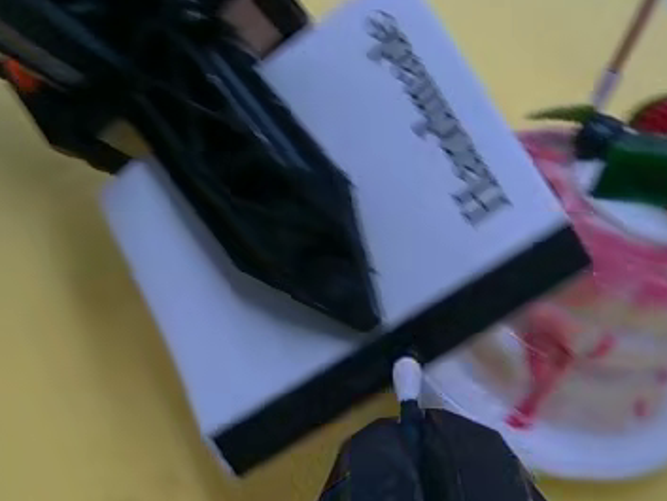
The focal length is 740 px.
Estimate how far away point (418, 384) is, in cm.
11.6
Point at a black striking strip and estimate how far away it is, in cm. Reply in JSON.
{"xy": [550, 259], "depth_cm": 13.4}
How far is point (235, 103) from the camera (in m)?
0.135
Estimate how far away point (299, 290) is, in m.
0.135
